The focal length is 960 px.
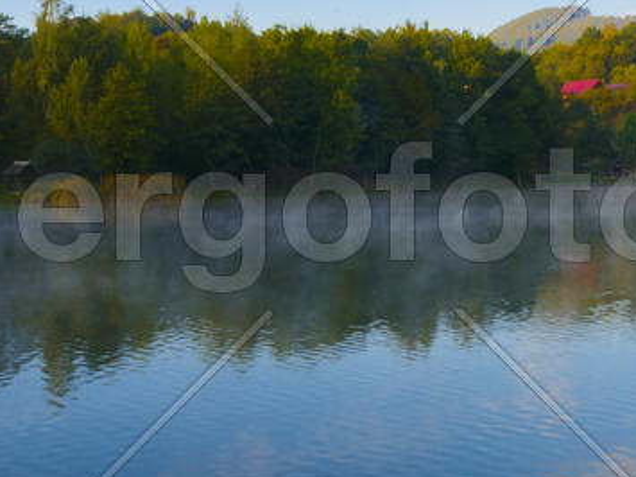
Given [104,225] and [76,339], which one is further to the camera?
[104,225]

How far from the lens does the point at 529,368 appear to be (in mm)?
20234

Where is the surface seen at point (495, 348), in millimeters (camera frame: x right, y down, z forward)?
(4178, 2584, 22514)

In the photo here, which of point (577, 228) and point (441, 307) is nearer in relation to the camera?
point (441, 307)

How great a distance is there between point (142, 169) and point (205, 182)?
16.5 ft

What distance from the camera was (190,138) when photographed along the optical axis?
237 feet

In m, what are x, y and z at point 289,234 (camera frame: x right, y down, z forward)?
(-1.61, -0.27, 55.87)

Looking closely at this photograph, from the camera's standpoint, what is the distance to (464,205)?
7747cm

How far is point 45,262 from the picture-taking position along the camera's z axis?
4268cm

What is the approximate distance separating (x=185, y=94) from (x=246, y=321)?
50.2 meters

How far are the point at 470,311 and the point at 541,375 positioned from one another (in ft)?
28.4

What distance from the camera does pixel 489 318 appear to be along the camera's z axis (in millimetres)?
26886

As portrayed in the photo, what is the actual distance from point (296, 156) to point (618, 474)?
216 feet

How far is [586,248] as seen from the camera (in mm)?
45364

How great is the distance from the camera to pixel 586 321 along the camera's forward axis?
25.6 m

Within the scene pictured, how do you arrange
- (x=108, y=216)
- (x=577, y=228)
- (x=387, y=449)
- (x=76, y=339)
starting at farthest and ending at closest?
(x=108, y=216)
(x=577, y=228)
(x=76, y=339)
(x=387, y=449)

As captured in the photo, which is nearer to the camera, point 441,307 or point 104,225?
point 441,307

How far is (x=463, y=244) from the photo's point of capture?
1899 inches

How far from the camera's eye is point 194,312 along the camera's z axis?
2869 centimetres

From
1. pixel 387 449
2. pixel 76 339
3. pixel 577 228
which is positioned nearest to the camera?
pixel 387 449

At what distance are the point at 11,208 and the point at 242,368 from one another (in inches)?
2144

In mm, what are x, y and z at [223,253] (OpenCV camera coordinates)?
(-4469, 712, 46077)

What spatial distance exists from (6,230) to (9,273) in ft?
70.2
